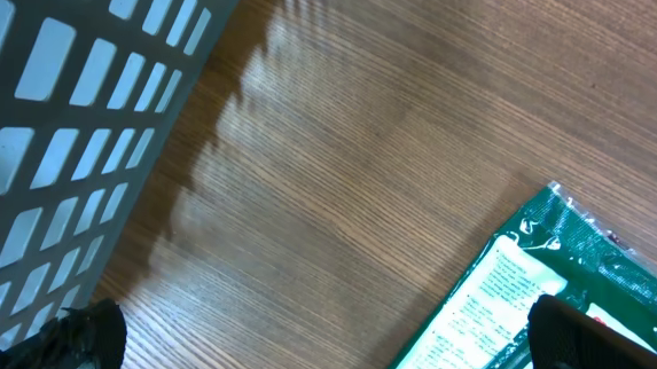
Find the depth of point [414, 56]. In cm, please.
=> 24.7 cm
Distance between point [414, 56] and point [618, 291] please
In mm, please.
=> 204 mm
